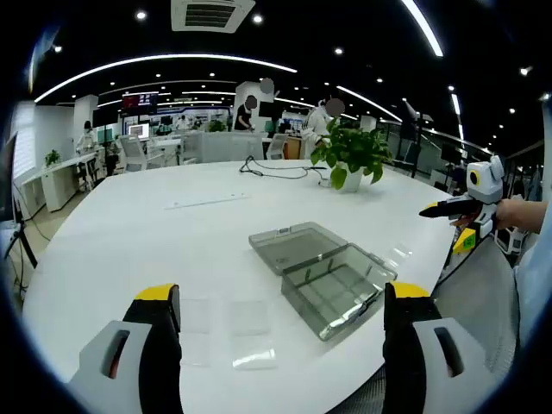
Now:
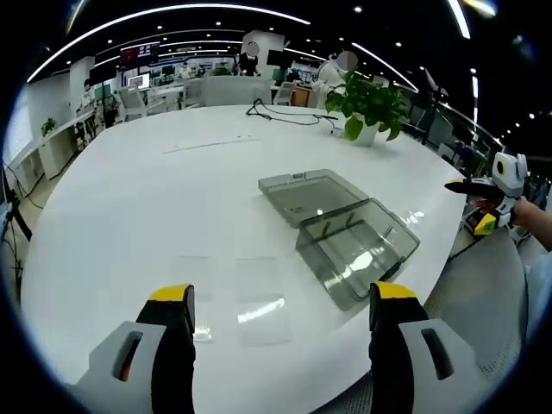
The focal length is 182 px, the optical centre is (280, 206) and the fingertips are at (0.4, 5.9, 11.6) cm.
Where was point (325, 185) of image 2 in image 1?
[309, 236]
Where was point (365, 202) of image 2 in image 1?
[344, 247]
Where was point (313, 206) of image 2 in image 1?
[297, 257]
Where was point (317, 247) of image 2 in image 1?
[298, 292]
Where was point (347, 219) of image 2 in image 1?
[328, 264]
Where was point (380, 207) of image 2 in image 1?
[359, 250]
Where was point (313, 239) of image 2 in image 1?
[294, 285]
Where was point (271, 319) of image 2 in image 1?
[259, 350]
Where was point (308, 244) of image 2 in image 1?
[291, 289]
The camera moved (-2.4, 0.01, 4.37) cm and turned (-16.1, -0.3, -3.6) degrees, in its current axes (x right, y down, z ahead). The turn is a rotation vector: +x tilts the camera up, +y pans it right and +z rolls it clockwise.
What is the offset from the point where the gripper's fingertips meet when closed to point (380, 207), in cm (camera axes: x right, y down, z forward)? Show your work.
Same point in image 1: (359, 250)
Lens distortion: too large to triangulate
Estimated depth ~ 26.7 cm
Right of the camera ~ 16.5 cm
Down from the camera ~ 0.2 cm
From the fingertips = (right, down, depth) - fingertips = (16.5, 0.2, 26.7) - (0.4, 5.9, 11.6) = (16.1, -5.7, 15.1) cm
Between the fingers? no
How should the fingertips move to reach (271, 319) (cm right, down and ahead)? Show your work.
Same point in image 1: (259, 350)
Lens distortion: too large to triangulate
Estimated depth ~ 16.0 cm
Right of the camera ~ -0.9 cm
Down from the camera ~ 11.6 cm
From the fingertips = (right, down, depth) - fingertips = (-0.9, 11.6, 16.0) - (0.4, 5.9, 11.6) = (-1.3, 5.7, 4.4) cm
Between the fingers? no
